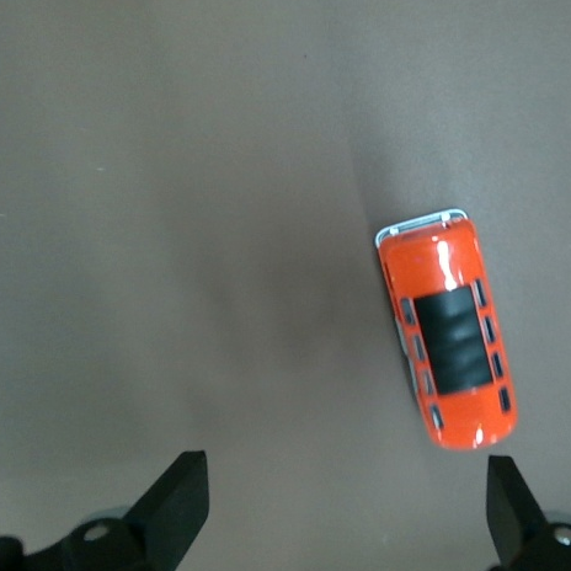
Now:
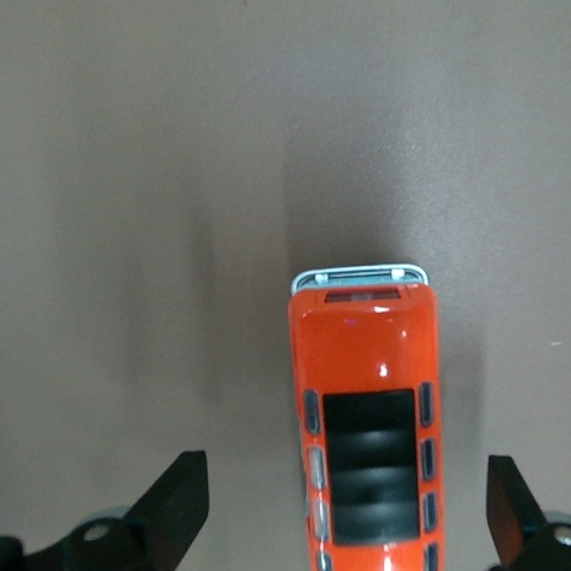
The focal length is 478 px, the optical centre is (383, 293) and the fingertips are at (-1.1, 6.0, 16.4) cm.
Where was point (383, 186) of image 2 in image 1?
[423, 159]
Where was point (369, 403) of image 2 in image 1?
[443, 298]
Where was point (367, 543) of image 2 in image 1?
[460, 392]
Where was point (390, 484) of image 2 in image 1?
[467, 350]
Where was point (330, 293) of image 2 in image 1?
[403, 235]
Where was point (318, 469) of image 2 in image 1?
[418, 348]
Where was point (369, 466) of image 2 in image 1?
[451, 340]
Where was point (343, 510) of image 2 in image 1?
[440, 372]
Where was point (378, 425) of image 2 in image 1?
[451, 312]
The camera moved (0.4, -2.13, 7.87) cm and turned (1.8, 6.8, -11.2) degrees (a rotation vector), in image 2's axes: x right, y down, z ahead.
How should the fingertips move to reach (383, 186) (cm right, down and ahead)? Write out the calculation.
In image 1: (423, 159)
Lens distortion: small
Without the rotation = (423, 159) rotated by (-1.8, -6.8, 11.2) degrees = (390, 180)
Disparity in x = 390 − 383 = 7 px, too small to triangulate
Depth ≈ 18.6 cm
Right of the camera = (x − centre x) × depth ÷ focal length = (383 − 383) × 18.6 ÷ 478 = 0.0 cm
Down from the camera = (y − centre y) × depth ÷ focal length = (186 − 293) × 18.6 ÷ 478 = -4.2 cm
Offset = (right, down, depth) − fingertips = (0.0, -4.2, 18.6) − (-1.1, 6.0, 16.4) = (1.1, -10.2, 2.2) cm
Between the fingers? no
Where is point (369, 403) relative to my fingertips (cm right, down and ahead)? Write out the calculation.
In image 1: (443, 298)
Lens distortion: small
Without the rotation = (443, 298) rotated by (-1.8, -6.8, 11.2) degrees = (383, 319)
Disparity in y = 319 − 403 = -84 px
Pixels from centre = 319 − 293 = 26 px
Depth = (focal length × move down − pixels from centre × move ahead) ÷ disparity = (478 × (-2.13) − 26 × 7.87) ÷ (-84) = (-1018.14 − 204.62) ÷ (-84) = -1222.76 ÷ (-84) = 14.6 cm
Right of the camera = (x − centre x) × depth ÷ focal length = (369 − 383) × 14.6 ÷ 478 = -0.4 cm
Down from the camera = (y − centre y) × depth ÷ focal length = (403 − 293) × 14.6 ÷ 478 = 3.4 cm
Offset = (right, down, depth) − fingertips = (-0.4, 3.4, 14.6) − (-1.1, 6.0, 16.4) = (0.7, -2.6, -1.8) cm
Between the fingers? no
